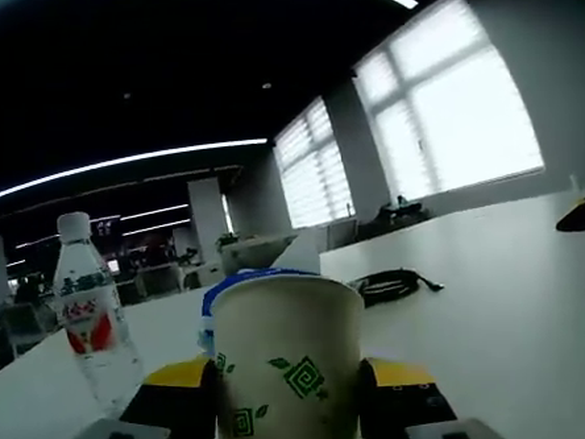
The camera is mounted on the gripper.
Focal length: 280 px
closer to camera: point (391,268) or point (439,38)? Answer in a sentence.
Pretty sure it's point (391,268).
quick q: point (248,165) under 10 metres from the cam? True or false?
True.
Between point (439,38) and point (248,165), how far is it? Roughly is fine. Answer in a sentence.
They're about 4.6 metres apart.
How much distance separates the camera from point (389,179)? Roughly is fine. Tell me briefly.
Somewhere near 3.1 metres.
